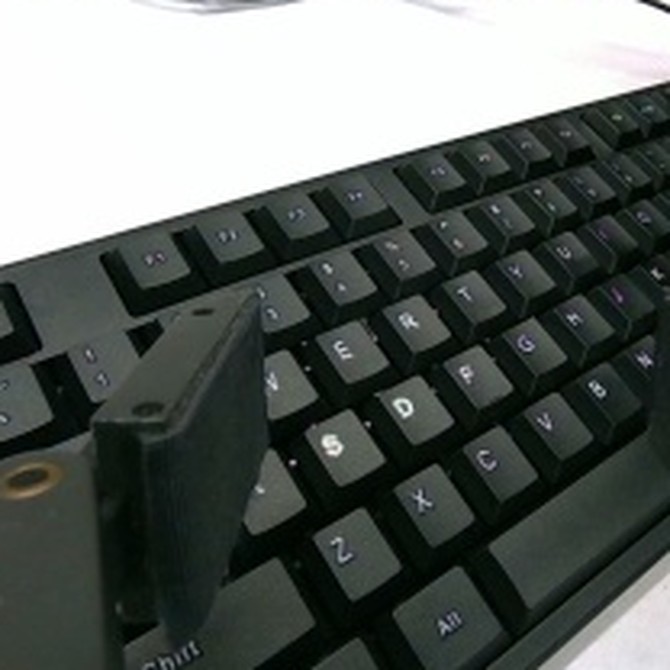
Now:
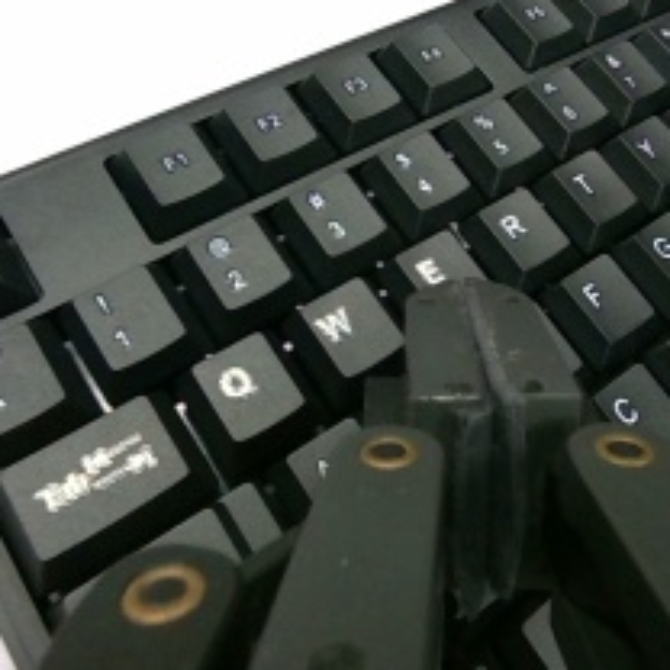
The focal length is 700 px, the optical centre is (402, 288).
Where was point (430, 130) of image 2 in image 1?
[350, 250]
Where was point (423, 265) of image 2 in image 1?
[337, 345]
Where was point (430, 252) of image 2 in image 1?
[342, 336]
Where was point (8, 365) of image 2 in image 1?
[12, 393]
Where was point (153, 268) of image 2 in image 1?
[130, 334]
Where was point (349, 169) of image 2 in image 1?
[286, 273]
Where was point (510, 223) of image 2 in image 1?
[406, 319]
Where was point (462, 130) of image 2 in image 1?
[375, 251]
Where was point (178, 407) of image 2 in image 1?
hidden
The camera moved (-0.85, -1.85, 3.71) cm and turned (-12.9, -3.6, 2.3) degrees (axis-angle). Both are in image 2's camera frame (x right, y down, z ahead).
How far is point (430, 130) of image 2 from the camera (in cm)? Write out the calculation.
Match in image 1: (350, 250)
Lens distortion: small
With the camera's turn undone = (350, 250) rotated by (12.9, 3.6, -2.3) degrees = (388, 89)
Shift in x = 388 - 430 = -42 px
Pixels from centre = 388 - 402 = -14 px
Depth = (focal length * move right - pixels from centre * move ahead) / shift = (700 * (-0.85) - (-14) * 3.71) / (-42) = (-595 - (-51.94)) / (-42) = -543.06 / (-42) = 12.9 cm
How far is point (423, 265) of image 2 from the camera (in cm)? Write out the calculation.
Match in image 1: (337, 345)
Lens distortion: small
With the camera's turn undone = (337, 345) rotated by (12.9, 3.6, -2.3) degrees = (380, 188)
Shift in y = 188 - 265 = -77 px
Pixels from centre = 188 - 288 = -100 px
Depth = (focal length * move down - pixels from centre * move ahead) / shift = (700 * (-1.85) - (-100) * 3.71) / (-77) = (-1295 - (-371)) / (-77) = -924 / (-77) = 12.0 cm
